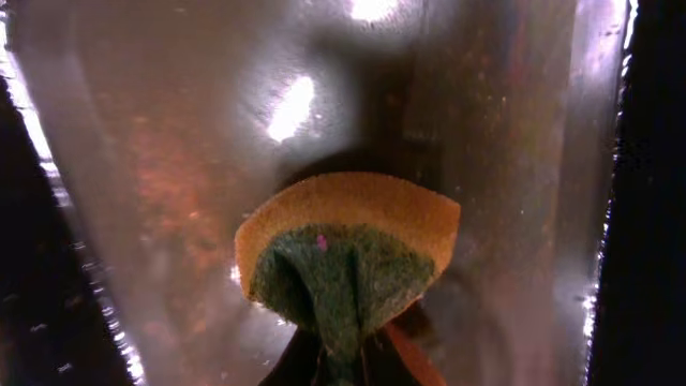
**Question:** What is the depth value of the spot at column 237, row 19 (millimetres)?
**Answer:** The spot at column 237, row 19 sits about 94 mm away.

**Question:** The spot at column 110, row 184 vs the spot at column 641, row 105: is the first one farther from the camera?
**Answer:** Yes

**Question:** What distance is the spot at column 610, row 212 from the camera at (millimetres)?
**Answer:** Maybe 103 mm.

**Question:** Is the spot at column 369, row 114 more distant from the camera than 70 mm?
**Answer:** Yes

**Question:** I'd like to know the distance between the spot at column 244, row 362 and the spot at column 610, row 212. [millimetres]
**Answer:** The distance is about 136 mm.

